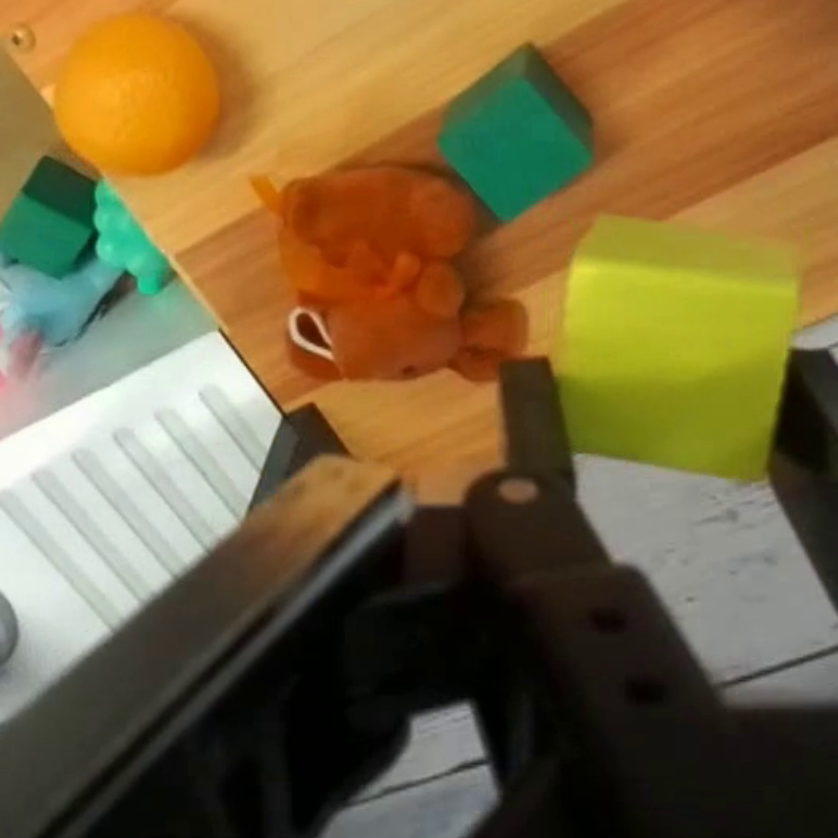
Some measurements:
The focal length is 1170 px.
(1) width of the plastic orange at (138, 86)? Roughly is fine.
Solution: Roughly 0.04 metres.
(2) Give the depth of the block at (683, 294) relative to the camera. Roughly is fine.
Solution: Around 0.15 metres.
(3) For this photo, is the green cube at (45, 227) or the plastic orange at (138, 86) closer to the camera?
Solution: Pretty sure it's the plastic orange.
